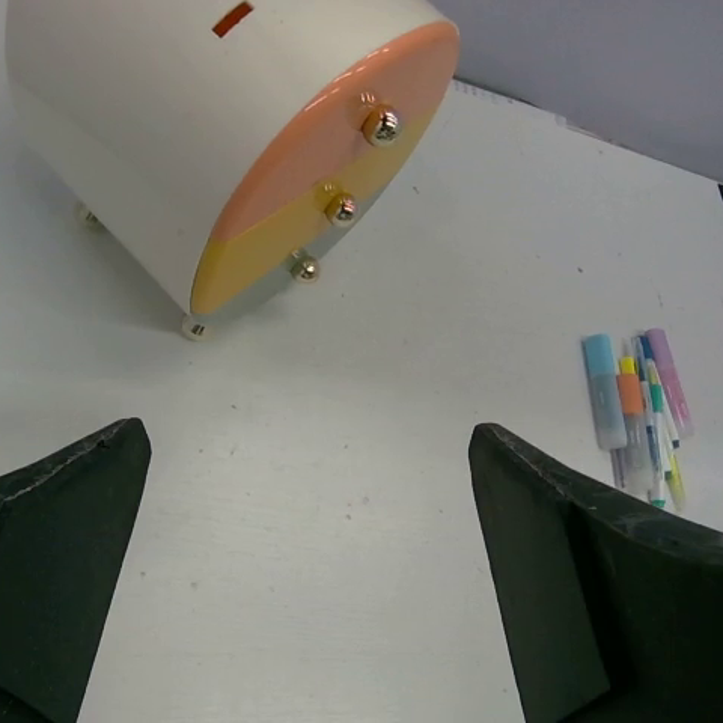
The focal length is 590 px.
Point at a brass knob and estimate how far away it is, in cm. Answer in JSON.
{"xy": [384, 127], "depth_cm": 32.1}
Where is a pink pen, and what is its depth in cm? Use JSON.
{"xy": [658, 339], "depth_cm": 63.3}
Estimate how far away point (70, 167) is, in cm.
35.1
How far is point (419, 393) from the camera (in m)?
0.518
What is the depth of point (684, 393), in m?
0.631
